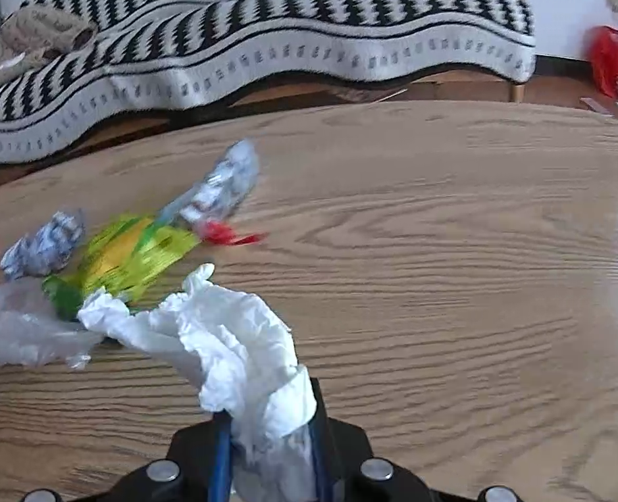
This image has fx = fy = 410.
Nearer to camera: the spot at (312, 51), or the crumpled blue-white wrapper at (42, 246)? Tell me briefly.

the crumpled blue-white wrapper at (42, 246)

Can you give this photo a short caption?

Gripper clearing litter from a wooden table

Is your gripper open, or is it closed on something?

Closed on a crumpled white tissue

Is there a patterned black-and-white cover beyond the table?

Yes, a black-and-white patterned cover is visible beyond the table.

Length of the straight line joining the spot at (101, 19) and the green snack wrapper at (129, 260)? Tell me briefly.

Somewhere around 134.8 centimetres.

